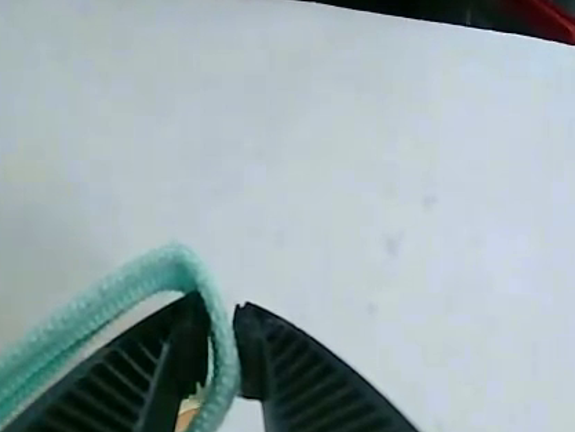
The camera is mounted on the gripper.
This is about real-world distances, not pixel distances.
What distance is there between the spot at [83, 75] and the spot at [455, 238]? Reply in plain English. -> Straight-line distance, the spot at [83, 75] to the spot at [455, 238]: 20.8 cm.
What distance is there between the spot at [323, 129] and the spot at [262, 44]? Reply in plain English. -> Straight-line distance, the spot at [323, 129] to the spot at [262, 44]: 5.6 cm.
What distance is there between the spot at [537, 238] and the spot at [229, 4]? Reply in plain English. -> Straight-line distance, the spot at [537, 238] to the spot at [229, 4]: 19.6 cm.
